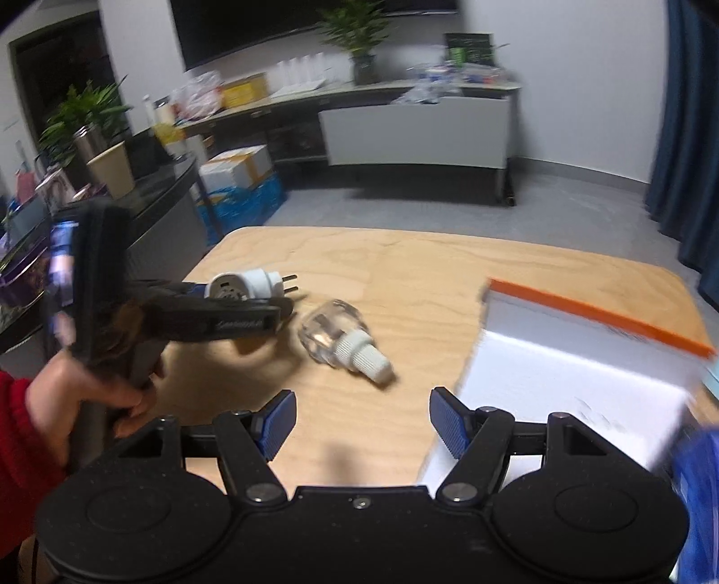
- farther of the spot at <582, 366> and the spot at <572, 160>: the spot at <572, 160>
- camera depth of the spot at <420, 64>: 105 cm
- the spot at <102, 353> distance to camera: 13 cm
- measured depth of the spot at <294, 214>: 121 cm
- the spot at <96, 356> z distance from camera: 13 cm
